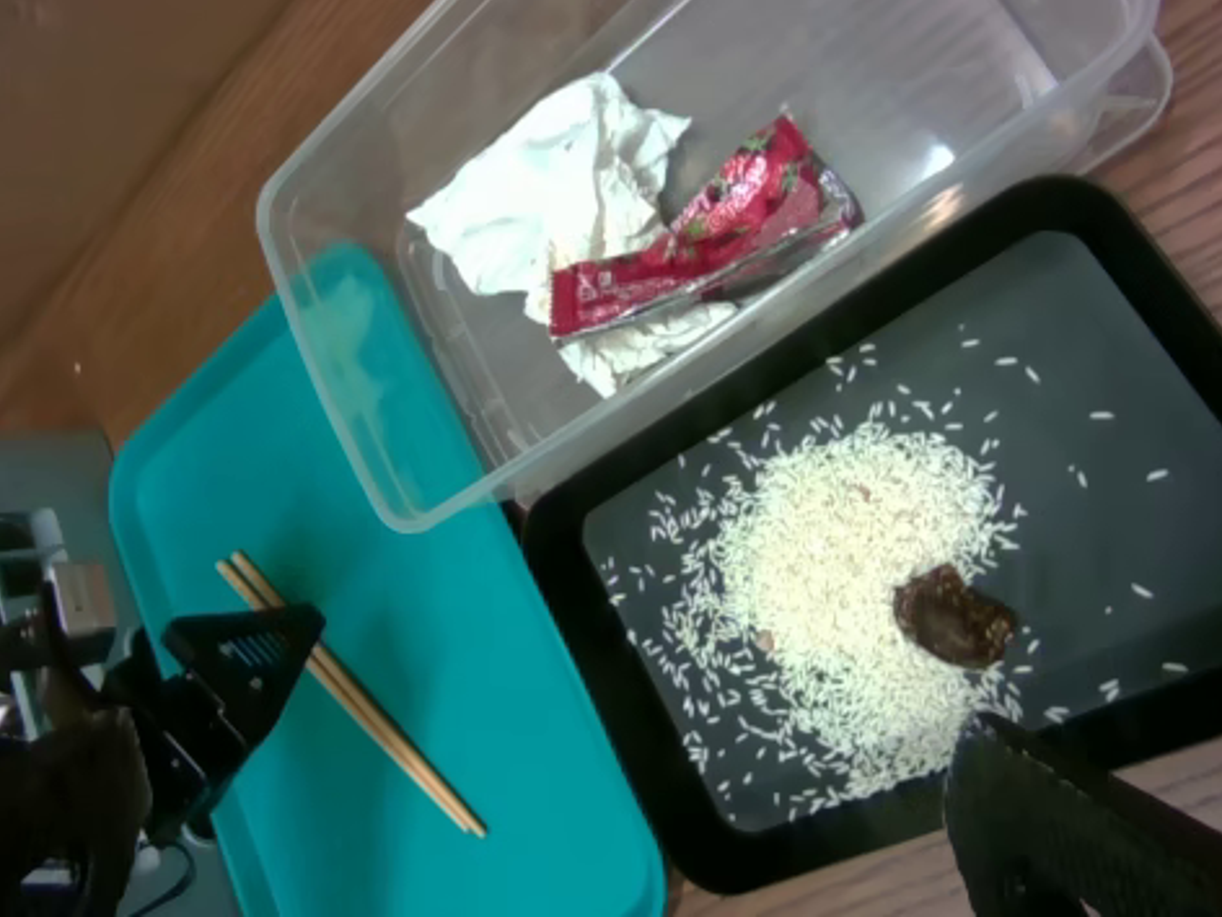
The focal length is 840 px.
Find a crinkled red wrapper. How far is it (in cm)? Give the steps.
Position in the image: (775, 200)
Edges: (576, 338), (825, 167)
Span in the image = √((825 - 576)² + (338 - 167)²) = 302 px
Actual span ≈ 12.4 cm
Distance from the camera = focal length × actual span / span in the image = 840 × 12.4 / 302 = 34.5 cm
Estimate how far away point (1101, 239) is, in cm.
30.5
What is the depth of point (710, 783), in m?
0.39
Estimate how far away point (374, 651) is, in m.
0.49
